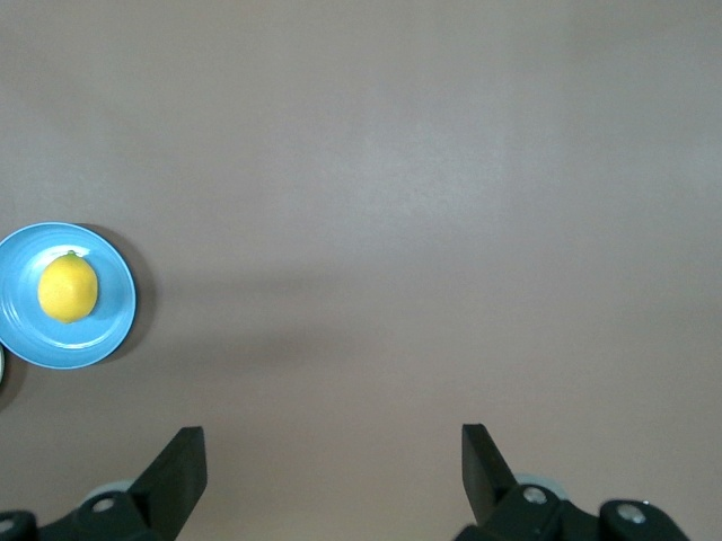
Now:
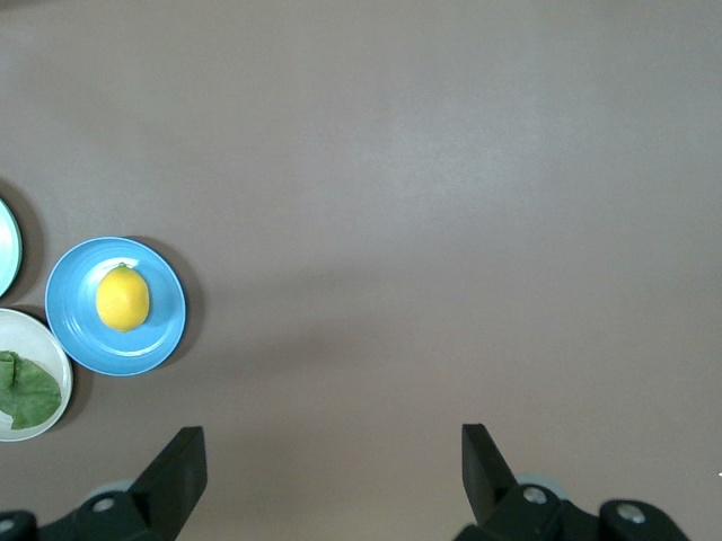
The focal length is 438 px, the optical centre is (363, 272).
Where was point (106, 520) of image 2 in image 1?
on the gripper
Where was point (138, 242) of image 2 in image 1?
[90, 231]
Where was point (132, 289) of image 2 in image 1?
[80, 279]
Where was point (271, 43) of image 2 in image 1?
[250, 44]
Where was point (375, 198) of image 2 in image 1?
[340, 210]
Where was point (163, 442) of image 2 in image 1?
[98, 441]
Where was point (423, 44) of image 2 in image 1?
[401, 64]
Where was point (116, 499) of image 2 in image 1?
on the gripper
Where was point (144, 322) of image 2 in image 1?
[90, 314]
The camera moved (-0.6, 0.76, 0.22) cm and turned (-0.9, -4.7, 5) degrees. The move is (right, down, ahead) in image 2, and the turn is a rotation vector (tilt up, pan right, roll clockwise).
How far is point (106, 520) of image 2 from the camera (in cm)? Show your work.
In image 1: it moves with the camera, so can't triangulate
Estimated depth: about 9.7 cm
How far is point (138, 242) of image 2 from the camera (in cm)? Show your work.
In image 1: (90, 231)
Lens distortion: small
Without the rotation = (90, 231) rotated by (0.9, 4.7, -5) degrees = (135, 247)
Shift in y = 247 - 242 = 5 px, too small to triangulate
Estimated depth: about 60.2 cm
